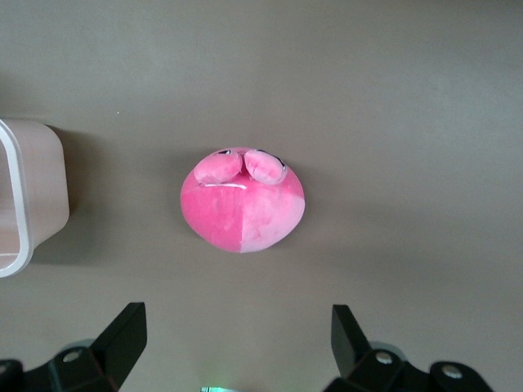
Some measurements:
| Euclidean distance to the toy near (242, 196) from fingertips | 26 centimeters. |
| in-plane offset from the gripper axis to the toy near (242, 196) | Left 1 centimeter and up 3 centimeters. |
